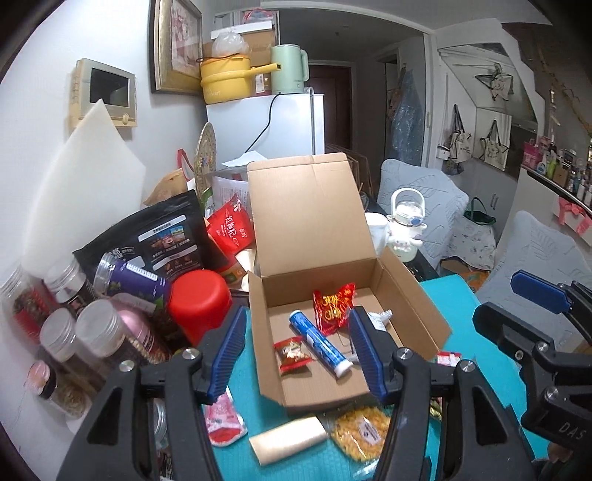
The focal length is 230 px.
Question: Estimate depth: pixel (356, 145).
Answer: about 344.8 cm

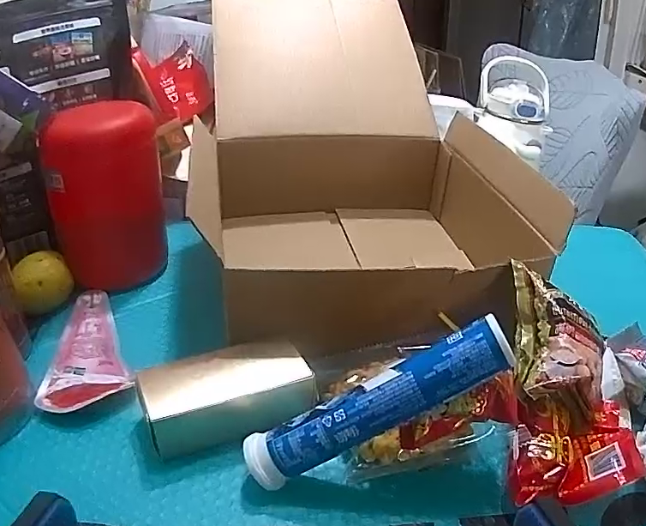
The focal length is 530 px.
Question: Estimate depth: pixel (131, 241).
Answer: about 42.4 cm

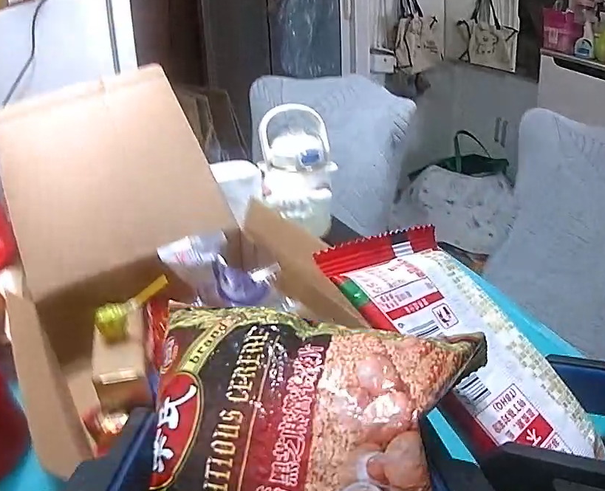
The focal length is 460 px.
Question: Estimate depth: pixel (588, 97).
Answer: about 137.7 cm

